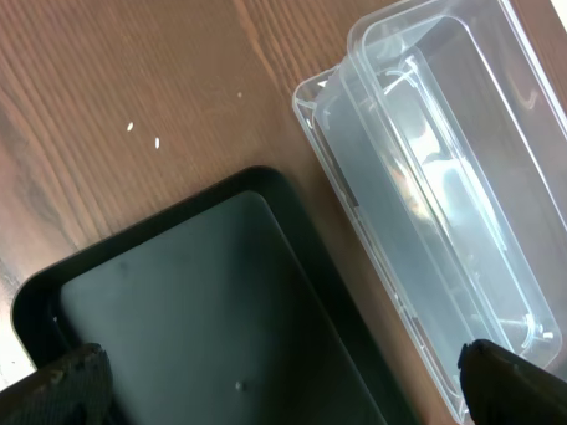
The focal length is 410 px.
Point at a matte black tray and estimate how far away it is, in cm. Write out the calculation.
Location: (207, 295)
Endpoints: (108, 422), (348, 294)
Span in the image = sqrt((348 - 108)**2 + (422 - 294)**2) = 272 px
True span ~ 18.9 cm
Depth = focal length * true span / span in the image = 410 * 18.9 / 272 = 28.5 cm
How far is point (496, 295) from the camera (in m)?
0.370
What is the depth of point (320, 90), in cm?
33.9
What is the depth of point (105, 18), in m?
0.296
